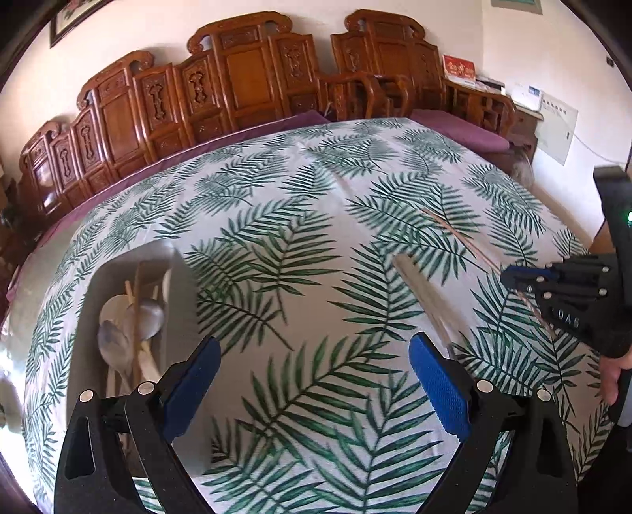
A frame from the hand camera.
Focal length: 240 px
As the crow flies, point <388, 170> to the tray near <130, 316> is 39 centimeters.
The distance between the camera and point <412, 393> comes out to 15 centimeters.
Taking depth into account, point <256, 112> and point <375, 95> are 65 centimeters apart.
The distance between the lens and the tray near <130, 316> is 18 centimeters.
When point <236, 302> and point <303, 74> are compared by distance to the camera, the closer is point <236, 302>.
Of point <375, 95> and point <360, 472>, the more distant from the viewpoint is point <375, 95>.
Point <360, 472> and point <236, 302> sit about 17 centimeters from each other.
The camera is separated from point <388, 170> by 35 centimeters.
